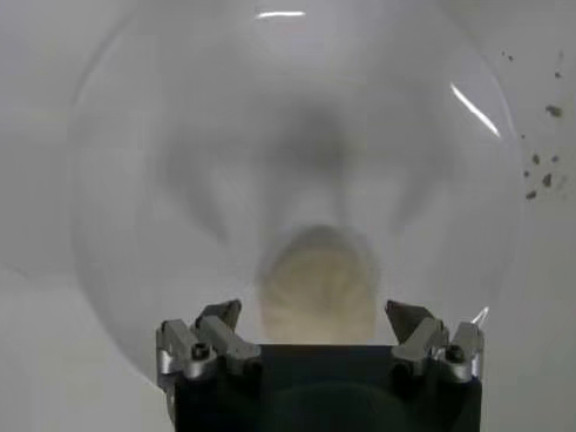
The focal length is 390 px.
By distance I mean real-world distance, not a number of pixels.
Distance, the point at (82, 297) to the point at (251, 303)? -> approx 0.118 m
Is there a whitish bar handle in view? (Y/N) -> N
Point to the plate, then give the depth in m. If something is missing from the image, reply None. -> (175, 153), 0.269 m
